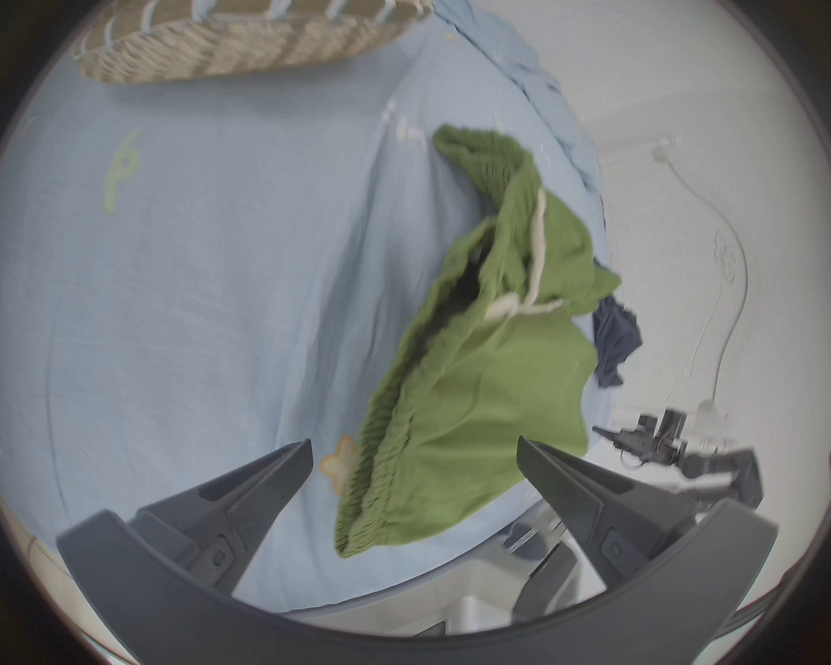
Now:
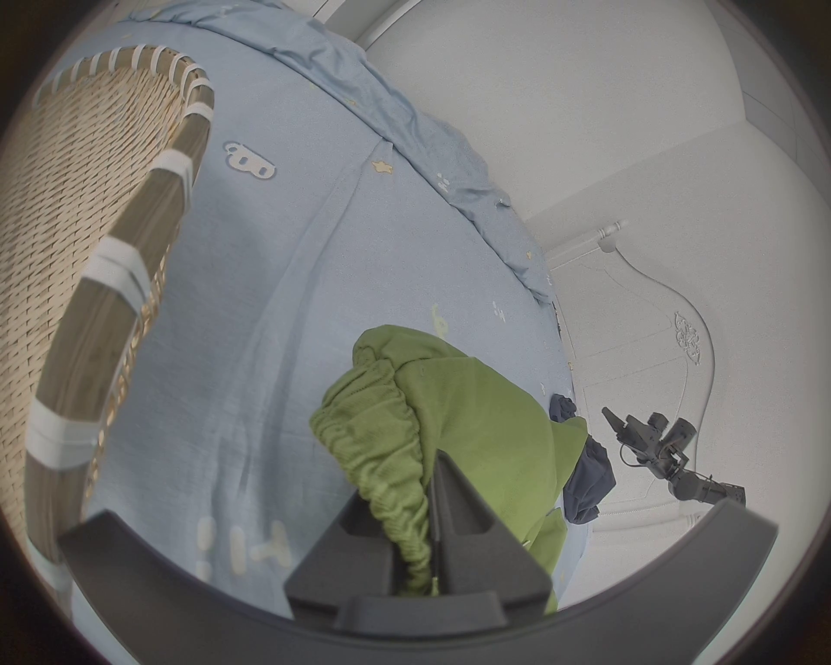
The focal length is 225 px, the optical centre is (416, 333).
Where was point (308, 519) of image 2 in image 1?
[434, 145]
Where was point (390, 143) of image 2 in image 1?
[452, 24]
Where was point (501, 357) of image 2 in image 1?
[545, 178]
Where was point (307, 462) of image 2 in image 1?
[434, 124]
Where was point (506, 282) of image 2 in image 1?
[553, 146]
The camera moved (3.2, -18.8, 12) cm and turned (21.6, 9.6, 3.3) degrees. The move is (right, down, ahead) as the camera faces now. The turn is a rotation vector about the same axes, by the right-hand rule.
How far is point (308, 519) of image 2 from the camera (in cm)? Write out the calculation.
In image 1: (434, 145)
Lens distortion: too large to triangulate
Depth ≈ 8.8 cm
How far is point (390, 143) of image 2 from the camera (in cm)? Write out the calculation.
In image 1: (452, 24)
Lens distortion: too large to triangulate
Depth ≈ 32.1 cm
